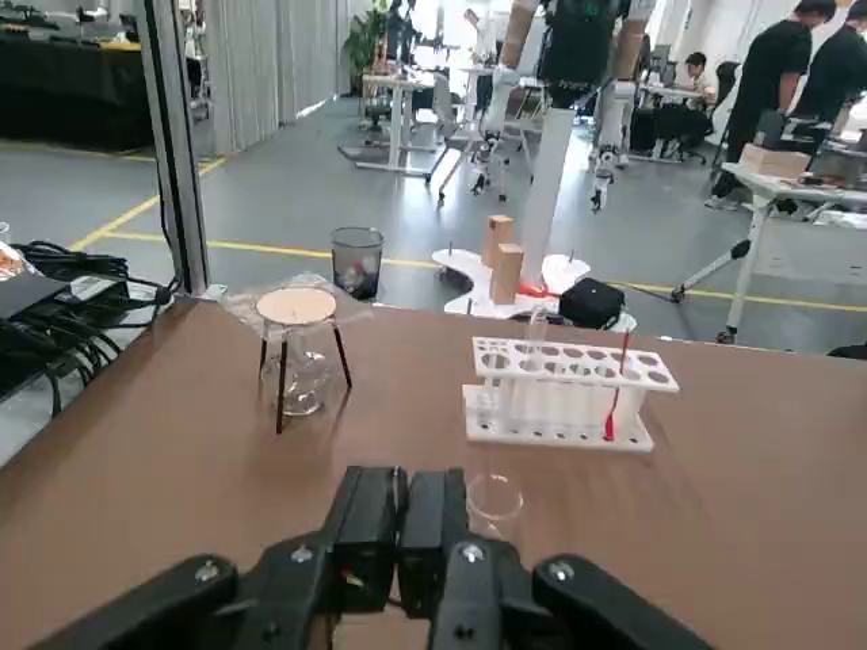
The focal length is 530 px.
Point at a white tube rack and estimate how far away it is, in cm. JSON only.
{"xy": [546, 393], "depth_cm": 58.1}
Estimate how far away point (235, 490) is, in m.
0.498
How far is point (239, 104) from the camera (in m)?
4.582
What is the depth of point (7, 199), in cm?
313.7
